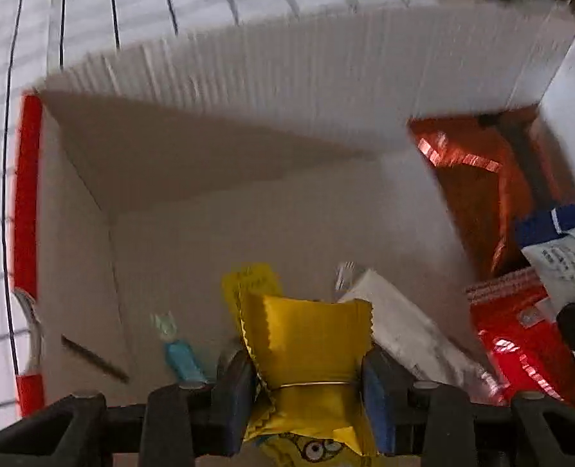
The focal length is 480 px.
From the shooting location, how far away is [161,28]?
0.343 metres

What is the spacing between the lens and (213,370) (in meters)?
0.228

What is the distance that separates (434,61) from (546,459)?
0.201m

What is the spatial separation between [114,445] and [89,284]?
5.09 inches

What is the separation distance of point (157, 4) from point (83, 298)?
0.274m

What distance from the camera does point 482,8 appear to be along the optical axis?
0.638 feet

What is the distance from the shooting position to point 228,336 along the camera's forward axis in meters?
0.236

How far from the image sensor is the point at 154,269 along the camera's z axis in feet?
0.825

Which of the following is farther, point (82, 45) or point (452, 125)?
point (82, 45)

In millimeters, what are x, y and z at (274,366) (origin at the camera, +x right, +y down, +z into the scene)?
(-4, 38, 133)

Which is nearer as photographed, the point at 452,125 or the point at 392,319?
the point at 392,319

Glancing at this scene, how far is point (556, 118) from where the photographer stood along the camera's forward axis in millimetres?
249

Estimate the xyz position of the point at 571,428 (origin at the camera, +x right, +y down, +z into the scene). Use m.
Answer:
(0.054, 0.037, 0.074)

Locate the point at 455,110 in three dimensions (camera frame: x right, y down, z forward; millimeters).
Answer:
(94, -70, 254)

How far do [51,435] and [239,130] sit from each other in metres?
0.182

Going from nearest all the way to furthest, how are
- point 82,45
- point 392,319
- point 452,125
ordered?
point 392,319 < point 452,125 < point 82,45

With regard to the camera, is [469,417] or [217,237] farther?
[217,237]

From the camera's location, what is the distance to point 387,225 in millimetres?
263

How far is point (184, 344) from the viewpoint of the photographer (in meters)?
0.226

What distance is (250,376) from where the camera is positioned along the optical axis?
126 mm

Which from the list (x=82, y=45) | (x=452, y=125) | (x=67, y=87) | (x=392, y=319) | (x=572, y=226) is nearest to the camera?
(x=572, y=226)

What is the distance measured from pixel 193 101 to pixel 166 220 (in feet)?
0.255

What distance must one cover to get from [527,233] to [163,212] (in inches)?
7.46
